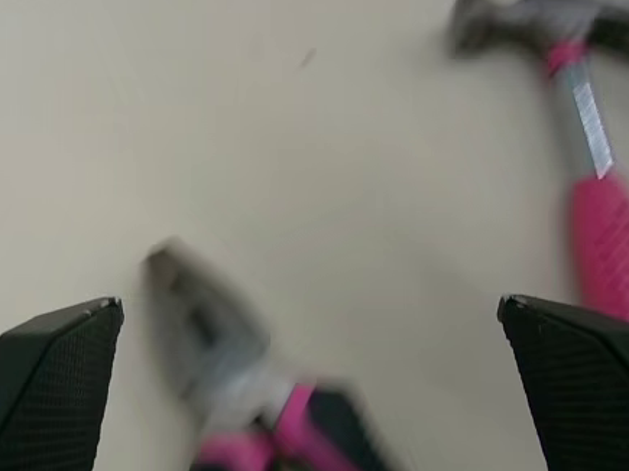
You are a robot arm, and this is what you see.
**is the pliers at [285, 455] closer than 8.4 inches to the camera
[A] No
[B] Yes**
B

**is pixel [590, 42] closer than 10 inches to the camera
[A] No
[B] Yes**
B

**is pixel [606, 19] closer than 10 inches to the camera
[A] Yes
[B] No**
A

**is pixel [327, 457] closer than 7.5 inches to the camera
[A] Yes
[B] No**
A

